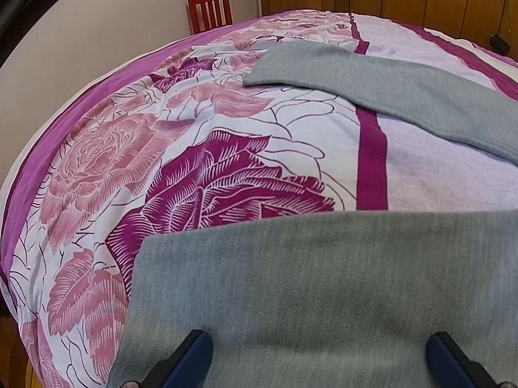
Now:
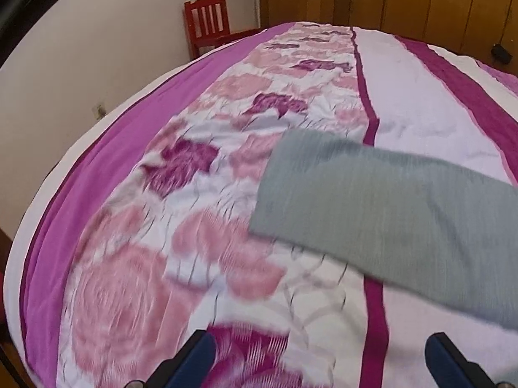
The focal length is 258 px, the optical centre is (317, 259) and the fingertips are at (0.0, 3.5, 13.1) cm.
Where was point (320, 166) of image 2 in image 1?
[313, 60]
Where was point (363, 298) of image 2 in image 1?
[355, 115]
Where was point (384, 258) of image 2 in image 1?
[376, 99]
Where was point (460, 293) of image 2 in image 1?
[461, 132]
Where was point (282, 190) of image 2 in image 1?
[275, 65]
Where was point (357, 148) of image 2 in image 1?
[348, 54]
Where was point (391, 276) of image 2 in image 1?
[384, 108]
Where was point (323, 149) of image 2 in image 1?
[315, 51]
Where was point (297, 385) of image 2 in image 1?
[277, 177]
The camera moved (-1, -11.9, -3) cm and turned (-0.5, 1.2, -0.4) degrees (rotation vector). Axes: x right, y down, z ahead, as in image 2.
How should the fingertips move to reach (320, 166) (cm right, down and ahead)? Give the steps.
Same point in image 1: (313, 60)
Lens distortion: too large to triangulate
Depth: about 23.6 cm
Right of the camera: about 0.3 cm
Down from the camera: about -8.8 cm
Offset = (right, down, depth) - fingertips = (0.3, -8.8, 23.6) - (0.0, 3.5, 13.1) = (0.3, -12.3, 10.5) cm
If I closed now, would that point be between the fingertips? no
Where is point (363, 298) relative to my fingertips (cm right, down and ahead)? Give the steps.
Same point in image 1: (355, 115)
Lens distortion: too large to triangulate
Depth: about 17.3 cm
Right of the camera = (x - centre x) * depth / focal length = (363 - 317) * 17.3 / 258 = 3.1 cm
Down from the camera = (y - centre y) * depth / focal length = (298 - 259) * 17.3 / 258 = 2.6 cm
Offset = (right, down, depth) - fingertips = (3.1, 2.6, 17.3) - (0.0, 3.5, 13.1) = (3.1, -0.9, 4.2) cm
If I closed now, would that point be between the fingertips? no
